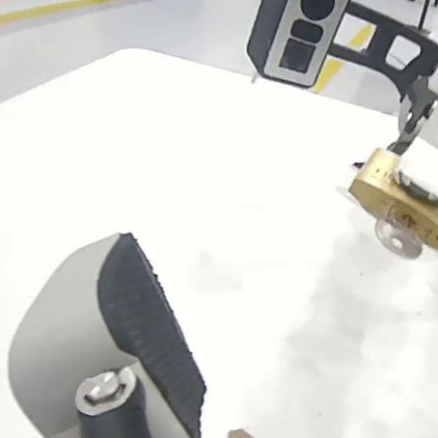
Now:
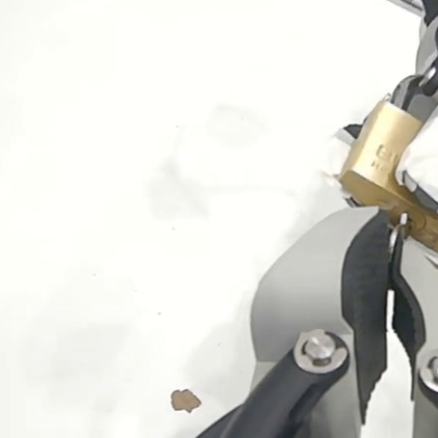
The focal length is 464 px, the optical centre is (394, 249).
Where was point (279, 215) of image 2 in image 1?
[302, 282]
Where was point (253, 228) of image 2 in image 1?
[281, 294]
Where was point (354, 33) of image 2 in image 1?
[345, 136]
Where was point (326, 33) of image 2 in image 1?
[322, 139]
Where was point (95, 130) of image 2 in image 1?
[140, 233]
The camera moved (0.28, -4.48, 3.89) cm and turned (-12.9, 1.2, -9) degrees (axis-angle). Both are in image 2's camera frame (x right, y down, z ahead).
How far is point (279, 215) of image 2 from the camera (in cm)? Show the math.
Same point in image 1: (302, 282)
Lens distortion: small
With the camera's turn undone = (302, 282) rotated by (12.9, -1.2, 9) degrees = (295, 161)
Parallax in y = 161 - 215 = -54 px
Pixels from centre = 161 - 249 = -88 px
Depth = (focal length × move down - pixels from centre × move ahead) / parallax = (464 × (-4.48) - (-88) × 3.89) / (-54) = (-2078.72 - (-342.32)) / (-54) = -1736.4 / (-54) = 32.2 cm
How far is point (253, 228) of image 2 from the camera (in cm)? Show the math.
Same point in image 1: (281, 294)
Lens distortion: small
With the camera's turn undone = (281, 294) rotated by (12.9, -1.2, 9) degrees = (272, 170)
Parallax in y = 170 - 228 = -58 px
Pixels from centre = 170 - 249 = -79 px
Depth = (focal length × move down - pixels from centre × move ahead) / parallax = (464 × (-4.48) - (-79) × 3.89) / (-58) = (-2078.72 - (-307.31)) / (-58) = -1771.41 / (-58) = 30.5 cm
